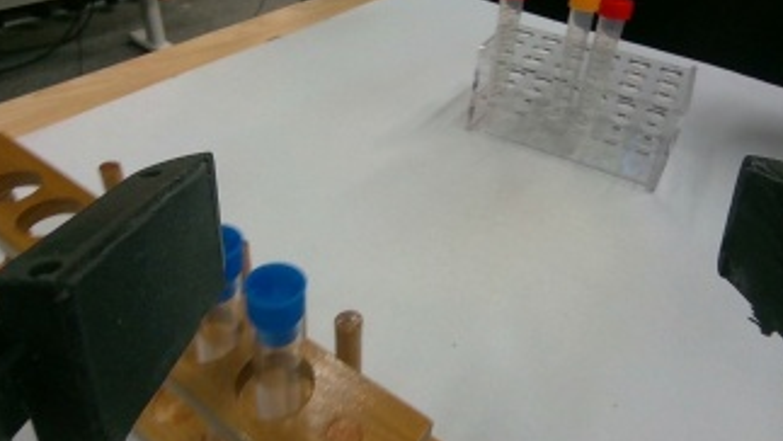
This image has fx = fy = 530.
Measured across, the blue cap at pixel (277, 282) comes to 1.4 cm.
The physical length of the blue cap at pixel (277, 282) comes to roughly 2.2 cm.
The blue cap at pixel (277, 282) lies at roughly 14.2 cm from the camera.
